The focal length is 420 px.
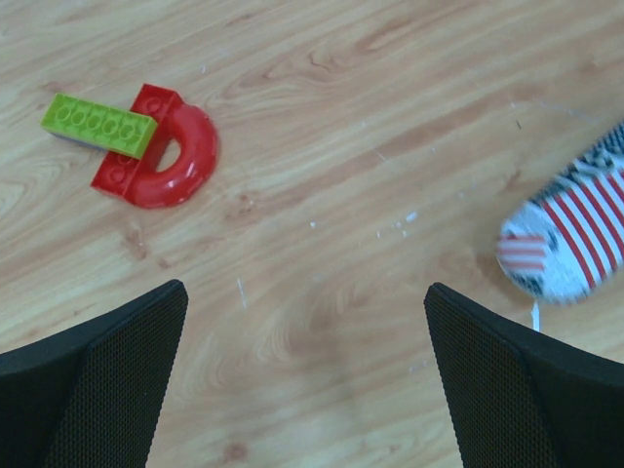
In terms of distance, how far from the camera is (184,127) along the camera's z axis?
0.332 metres

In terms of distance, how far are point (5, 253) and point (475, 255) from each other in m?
0.366

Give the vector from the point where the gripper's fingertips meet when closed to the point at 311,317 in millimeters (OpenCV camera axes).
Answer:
(3, 37, 140)

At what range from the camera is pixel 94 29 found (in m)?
0.397

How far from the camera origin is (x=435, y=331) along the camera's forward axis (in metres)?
0.139

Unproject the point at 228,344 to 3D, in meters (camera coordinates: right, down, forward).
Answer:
(-0.058, 0.077, 0.291)

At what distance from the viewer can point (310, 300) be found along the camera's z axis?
29.3 cm

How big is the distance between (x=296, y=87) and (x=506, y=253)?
20.6 centimetres

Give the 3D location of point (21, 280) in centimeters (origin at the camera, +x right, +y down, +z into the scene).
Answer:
(-23.2, 3.7, 32.9)

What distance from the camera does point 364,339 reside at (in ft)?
0.918

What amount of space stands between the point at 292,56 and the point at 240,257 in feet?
0.585

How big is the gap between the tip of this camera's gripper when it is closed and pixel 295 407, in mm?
155

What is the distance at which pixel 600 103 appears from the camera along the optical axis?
307 millimetres

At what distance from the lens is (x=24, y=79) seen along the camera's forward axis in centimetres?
39.1

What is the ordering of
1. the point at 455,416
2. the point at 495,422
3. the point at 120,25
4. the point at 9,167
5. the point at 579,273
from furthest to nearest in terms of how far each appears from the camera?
the point at 120,25 > the point at 9,167 > the point at 579,273 > the point at 455,416 > the point at 495,422

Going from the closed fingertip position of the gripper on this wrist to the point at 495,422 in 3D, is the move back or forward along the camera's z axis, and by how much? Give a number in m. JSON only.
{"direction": "back", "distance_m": 0.054}

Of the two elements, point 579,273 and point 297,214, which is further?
point 297,214

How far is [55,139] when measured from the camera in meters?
0.365

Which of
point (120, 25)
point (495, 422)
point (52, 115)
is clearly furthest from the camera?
point (120, 25)

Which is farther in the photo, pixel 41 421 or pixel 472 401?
pixel 472 401

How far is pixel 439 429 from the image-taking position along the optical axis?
0.258 metres

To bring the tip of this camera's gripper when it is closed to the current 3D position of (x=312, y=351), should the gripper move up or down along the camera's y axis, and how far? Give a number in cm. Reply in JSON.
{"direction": "down", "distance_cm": 5.9}

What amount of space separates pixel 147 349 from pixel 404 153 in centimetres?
24.9

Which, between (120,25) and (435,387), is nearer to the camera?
(435,387)

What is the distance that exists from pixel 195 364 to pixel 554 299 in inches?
9.21

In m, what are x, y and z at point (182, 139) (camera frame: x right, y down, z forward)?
(-0.102, -0.074, 0.331)

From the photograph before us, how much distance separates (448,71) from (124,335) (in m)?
0.316
